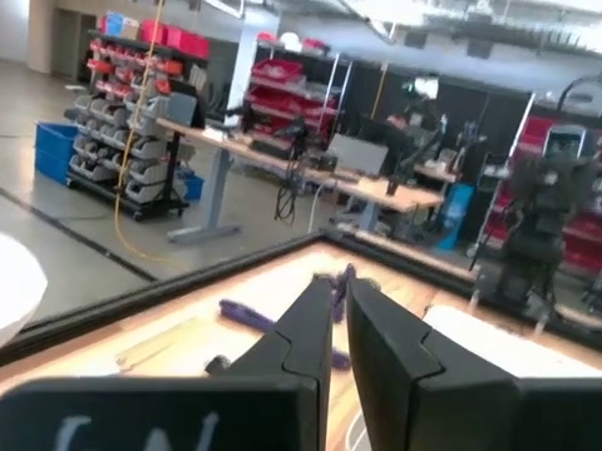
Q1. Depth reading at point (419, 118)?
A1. ~2.97 m

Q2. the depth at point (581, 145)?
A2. ~0.54 m

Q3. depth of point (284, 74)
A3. ~5.03 m

